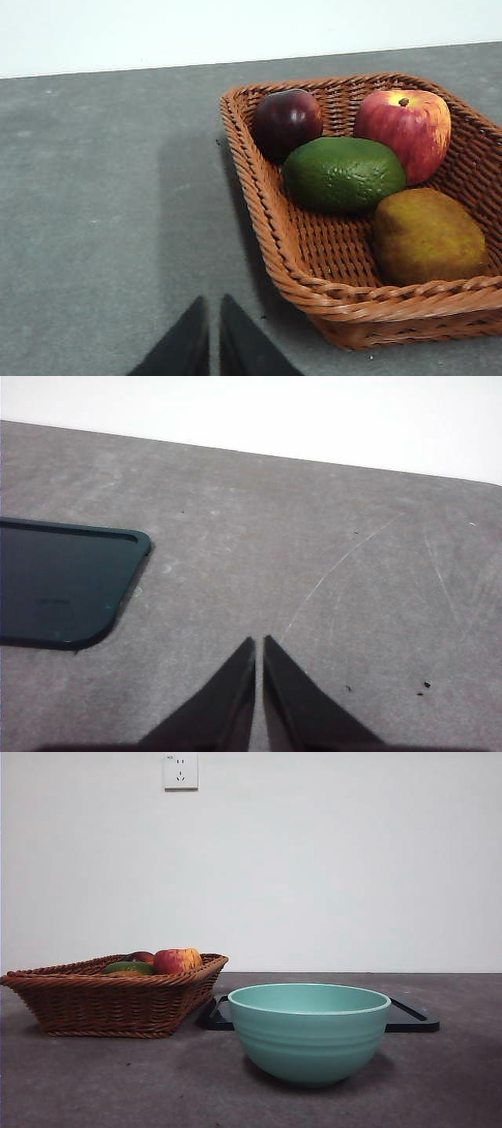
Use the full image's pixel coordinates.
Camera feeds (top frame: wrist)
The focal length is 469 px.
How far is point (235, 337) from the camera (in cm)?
9.7
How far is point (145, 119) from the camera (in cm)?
54.3
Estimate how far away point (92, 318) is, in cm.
28.3
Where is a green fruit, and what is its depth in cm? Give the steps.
Pixel: (344, 171)
Edges: (282, 175), (405, 175)
Span in the image = 405 - 282 = 123 px
Actual span ≈ 8.5 cm
Distance from the camera = focal length · actual span / span in the image = 469 · 8.5 / 123 = 32.4 cm
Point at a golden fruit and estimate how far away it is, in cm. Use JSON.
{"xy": [428, 235], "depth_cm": 25.5}
